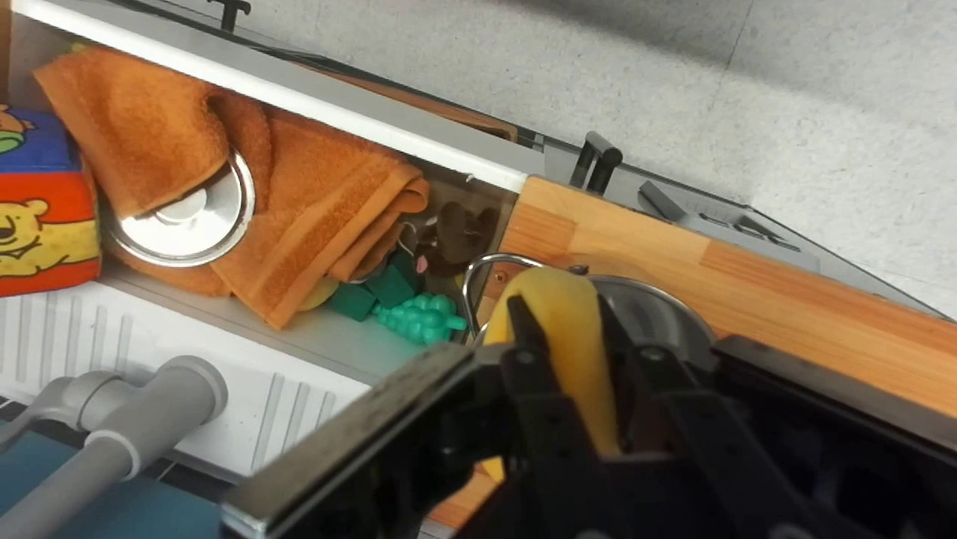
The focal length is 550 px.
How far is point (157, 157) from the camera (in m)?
0.377
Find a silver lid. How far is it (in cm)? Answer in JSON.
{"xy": [195, 225], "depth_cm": 39.9}
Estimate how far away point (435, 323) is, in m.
0.450
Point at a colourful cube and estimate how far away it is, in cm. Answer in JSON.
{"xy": [48, 195], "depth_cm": 32.2}
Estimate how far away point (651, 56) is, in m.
0.835
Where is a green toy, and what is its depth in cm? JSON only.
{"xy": [423, 318], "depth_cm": 45.1}
